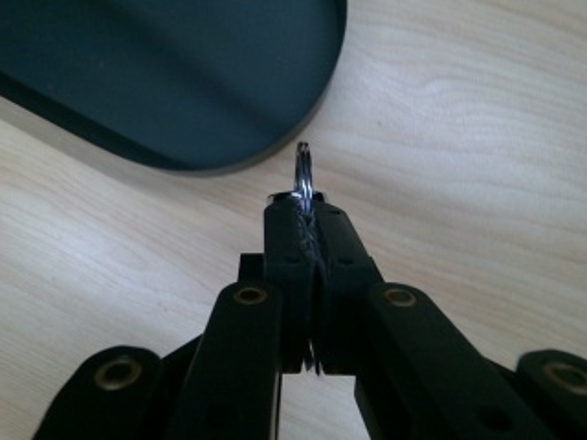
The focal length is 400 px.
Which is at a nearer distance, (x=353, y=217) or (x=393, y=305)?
(x=393, y=305)

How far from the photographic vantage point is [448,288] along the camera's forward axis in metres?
0.215

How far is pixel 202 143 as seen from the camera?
0.702ft

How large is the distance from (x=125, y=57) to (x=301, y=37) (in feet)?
0.320

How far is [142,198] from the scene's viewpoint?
0.216 m

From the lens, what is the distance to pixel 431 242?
0.215m

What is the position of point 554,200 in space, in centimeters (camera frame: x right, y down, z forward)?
(13.6, -1.0, 21.6)

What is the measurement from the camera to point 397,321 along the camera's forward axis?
6.8cm

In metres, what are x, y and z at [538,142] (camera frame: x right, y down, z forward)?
(0.128, -0.041, 0.216)

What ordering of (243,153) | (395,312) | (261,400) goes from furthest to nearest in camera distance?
(243,153) > (395,312) > (261,400)

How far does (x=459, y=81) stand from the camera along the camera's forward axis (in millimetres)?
216

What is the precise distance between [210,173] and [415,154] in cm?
11.1

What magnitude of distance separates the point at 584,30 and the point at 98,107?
0.861 ft

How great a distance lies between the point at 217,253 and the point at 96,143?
0.287ft

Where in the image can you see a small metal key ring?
(303, 169)

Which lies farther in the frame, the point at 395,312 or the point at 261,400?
the point at 395,312

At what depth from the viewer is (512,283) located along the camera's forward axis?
0.706ft

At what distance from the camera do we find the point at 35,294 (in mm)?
216
